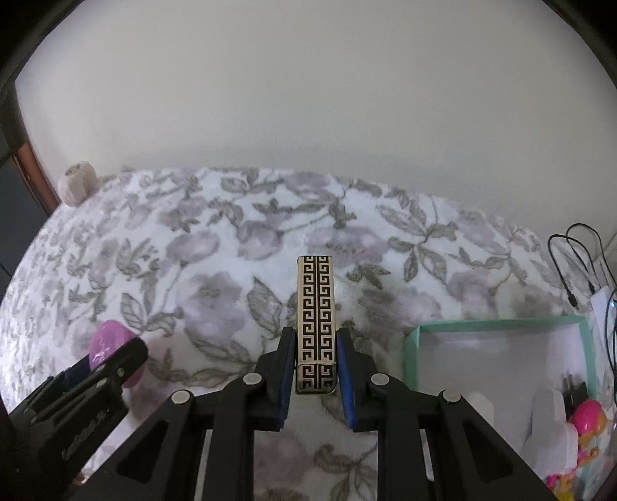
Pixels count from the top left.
If this photo were cut into a left photo and a right photo, which one, right or left, would the mint-rimmed box at (x=498, y=322) mostly be missing from? Answer in JSON.
Answer: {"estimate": "left"}
Would the part of the mint-rimmed box at (x=498, y=322) survive a crop that discards the right half of the image? Answer in JSON.
Answer: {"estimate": "no"}
